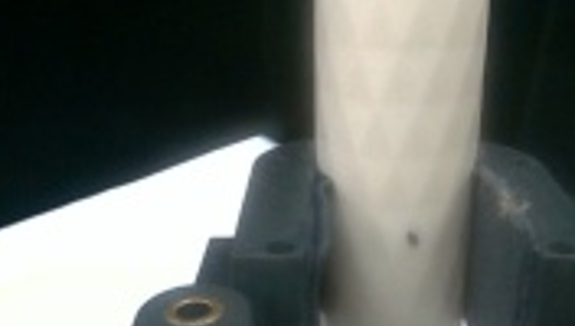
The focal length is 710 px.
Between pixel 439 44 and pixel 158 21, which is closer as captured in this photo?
pixel 439 44

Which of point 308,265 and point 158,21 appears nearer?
point 308,265

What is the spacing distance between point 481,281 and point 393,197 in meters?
0.016

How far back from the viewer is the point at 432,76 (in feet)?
0.283

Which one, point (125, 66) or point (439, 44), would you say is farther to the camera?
point (125, 66)

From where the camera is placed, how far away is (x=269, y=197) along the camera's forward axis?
0.291ft

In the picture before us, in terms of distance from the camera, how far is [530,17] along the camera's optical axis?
51.34 inches

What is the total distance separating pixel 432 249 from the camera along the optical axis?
9.3 centimetres

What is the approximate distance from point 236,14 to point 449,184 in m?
0.991

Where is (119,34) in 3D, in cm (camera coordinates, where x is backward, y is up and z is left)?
(-95.9, 17.0, 22.0)

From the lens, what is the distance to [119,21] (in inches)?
37.55

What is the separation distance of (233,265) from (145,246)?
0.349 m

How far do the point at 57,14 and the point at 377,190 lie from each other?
87.9 cm

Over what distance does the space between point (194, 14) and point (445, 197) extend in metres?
0.961

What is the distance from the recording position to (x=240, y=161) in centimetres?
49.9

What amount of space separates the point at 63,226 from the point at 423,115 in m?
0.379

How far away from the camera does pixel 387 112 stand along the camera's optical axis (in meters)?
0.088

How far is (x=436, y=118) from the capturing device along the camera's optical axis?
8.8cm

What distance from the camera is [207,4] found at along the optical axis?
1.023m

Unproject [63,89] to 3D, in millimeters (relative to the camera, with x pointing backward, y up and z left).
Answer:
(-934, 94, 284)

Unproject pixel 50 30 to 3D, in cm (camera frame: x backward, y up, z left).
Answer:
(-90.0, 16.3, 29.0)
